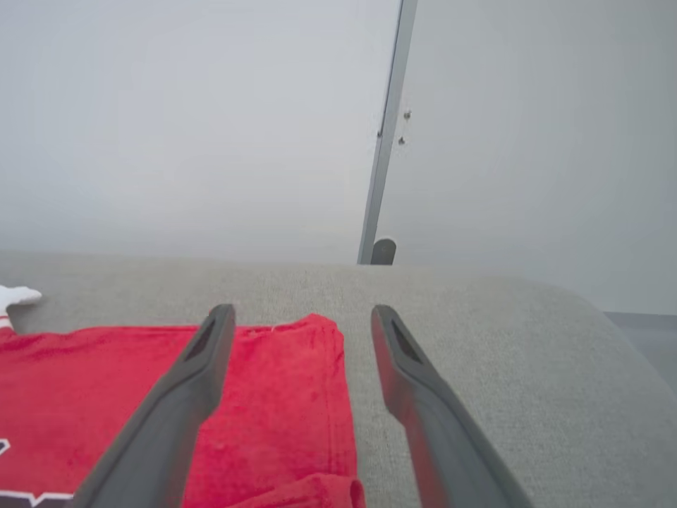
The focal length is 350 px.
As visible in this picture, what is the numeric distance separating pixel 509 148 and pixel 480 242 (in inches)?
6.71

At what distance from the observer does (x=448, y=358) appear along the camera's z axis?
299 millimetres

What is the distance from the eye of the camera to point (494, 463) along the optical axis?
0.063 m

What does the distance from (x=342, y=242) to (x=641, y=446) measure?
44.6 cm

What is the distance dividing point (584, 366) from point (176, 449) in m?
0.359

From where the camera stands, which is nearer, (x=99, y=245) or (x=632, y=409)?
(x=632, y=409)

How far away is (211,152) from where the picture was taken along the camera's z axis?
51.8 centimetres

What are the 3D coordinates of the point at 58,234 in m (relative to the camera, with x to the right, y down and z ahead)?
(-0.492, -0.037, 0.563)

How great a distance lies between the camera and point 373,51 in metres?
0.473

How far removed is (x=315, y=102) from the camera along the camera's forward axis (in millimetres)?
497

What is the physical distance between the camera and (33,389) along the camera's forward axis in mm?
217

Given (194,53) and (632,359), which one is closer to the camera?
(632,359)

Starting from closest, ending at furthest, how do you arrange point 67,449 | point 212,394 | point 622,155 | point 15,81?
point 212,394, point 67,449, point 15,81, point 622,155

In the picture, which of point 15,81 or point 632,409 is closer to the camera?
point 632,409

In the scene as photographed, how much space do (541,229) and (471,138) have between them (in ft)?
0.761

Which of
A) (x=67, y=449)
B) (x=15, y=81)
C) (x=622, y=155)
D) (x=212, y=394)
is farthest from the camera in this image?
(x=622, y=155)

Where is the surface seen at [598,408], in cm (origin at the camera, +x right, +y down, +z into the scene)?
(20.2, 12.0, 28.0)

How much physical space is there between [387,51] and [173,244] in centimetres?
44.2

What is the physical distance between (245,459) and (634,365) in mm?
350

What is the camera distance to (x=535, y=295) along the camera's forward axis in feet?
1.329

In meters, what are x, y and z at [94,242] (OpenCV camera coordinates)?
(-0.431, -0.023, 0.575)

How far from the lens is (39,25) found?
416mm

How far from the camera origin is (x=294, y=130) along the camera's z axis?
20.20 inches
